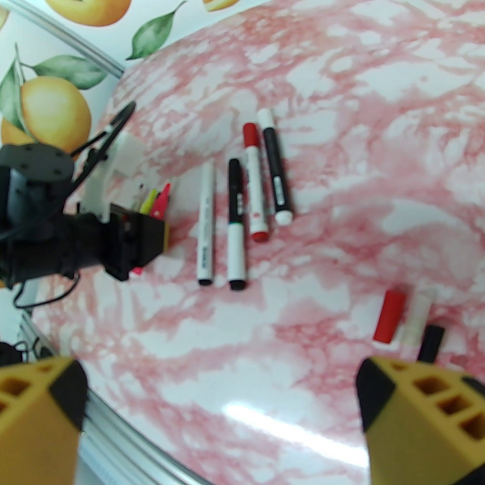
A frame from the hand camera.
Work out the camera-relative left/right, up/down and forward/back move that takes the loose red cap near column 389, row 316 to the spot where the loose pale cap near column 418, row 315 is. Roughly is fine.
Right: 2 cm, up: 0 cm and back: 1 cm.
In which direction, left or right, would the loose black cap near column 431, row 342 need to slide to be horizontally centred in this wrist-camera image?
Left.
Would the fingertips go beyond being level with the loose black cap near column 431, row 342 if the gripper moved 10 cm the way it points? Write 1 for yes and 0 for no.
1
